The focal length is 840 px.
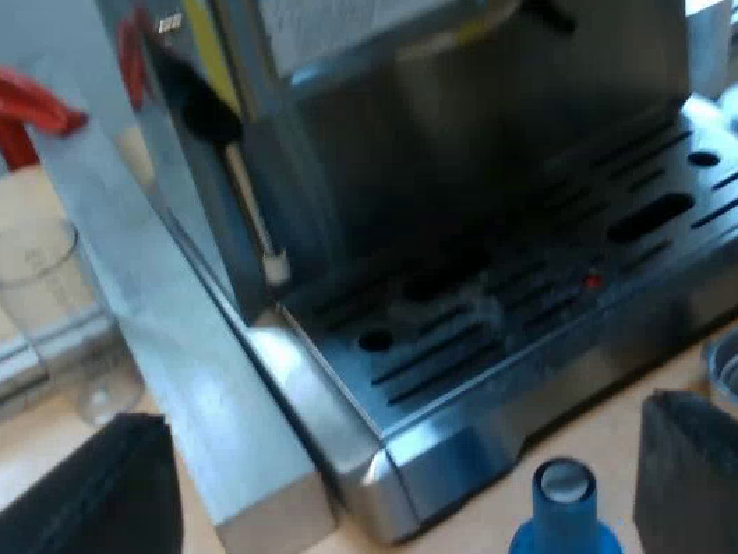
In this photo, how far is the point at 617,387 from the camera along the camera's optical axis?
0.457m

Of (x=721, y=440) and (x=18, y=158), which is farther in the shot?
(x=18, y=158)

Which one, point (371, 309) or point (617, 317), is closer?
point (617, 317)

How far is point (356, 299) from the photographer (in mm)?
458

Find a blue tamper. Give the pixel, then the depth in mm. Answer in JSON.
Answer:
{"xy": [564, 536], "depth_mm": 346}

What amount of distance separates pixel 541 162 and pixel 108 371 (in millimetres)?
283

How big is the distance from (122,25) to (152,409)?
220 mm

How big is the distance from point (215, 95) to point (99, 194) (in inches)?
9.71

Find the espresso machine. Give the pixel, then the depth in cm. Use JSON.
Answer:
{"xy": [484, 103], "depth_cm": 46.8}

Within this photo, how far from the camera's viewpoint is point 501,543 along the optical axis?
0.402 metres

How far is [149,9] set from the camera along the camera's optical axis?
34.0 centimetres

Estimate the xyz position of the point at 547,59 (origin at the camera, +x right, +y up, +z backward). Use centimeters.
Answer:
(10.0, 12.2, -47.5)

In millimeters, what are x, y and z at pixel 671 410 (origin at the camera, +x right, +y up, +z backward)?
(39, -17, -108)

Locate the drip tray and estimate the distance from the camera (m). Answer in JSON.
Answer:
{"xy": [554, 299], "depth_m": 0.433}

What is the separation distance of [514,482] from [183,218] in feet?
0.799

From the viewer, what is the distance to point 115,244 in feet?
1.783

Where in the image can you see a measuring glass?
[45, 299]

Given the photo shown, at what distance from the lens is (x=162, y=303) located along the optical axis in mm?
494

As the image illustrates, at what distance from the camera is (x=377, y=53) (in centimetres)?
28.3

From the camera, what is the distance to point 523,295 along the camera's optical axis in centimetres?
44.0

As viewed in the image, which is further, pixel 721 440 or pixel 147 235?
pixel 147 235
